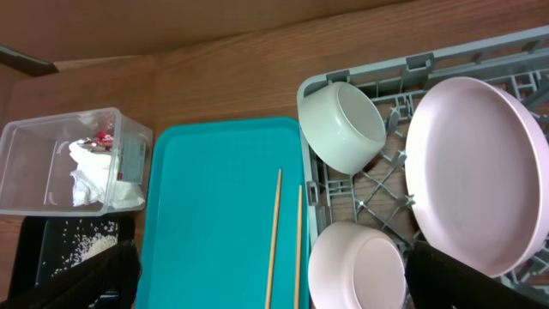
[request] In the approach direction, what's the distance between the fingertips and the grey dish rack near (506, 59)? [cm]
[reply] 27.7cm
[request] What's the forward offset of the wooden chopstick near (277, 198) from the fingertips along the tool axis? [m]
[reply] 0.302m
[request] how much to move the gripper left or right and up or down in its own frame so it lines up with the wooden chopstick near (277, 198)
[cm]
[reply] right by 0.7cm and down by 17.9cm
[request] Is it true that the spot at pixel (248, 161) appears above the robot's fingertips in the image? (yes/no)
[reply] yes
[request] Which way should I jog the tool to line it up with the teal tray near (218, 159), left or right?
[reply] left
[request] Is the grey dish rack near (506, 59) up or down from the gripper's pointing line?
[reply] up
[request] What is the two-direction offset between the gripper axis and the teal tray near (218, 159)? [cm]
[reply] left by 9.9cm and down by 14.6cm
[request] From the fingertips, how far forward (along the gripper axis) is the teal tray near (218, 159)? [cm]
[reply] 37.8cm
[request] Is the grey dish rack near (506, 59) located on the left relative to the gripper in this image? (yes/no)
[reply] no
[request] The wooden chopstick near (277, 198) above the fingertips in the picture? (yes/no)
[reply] yes
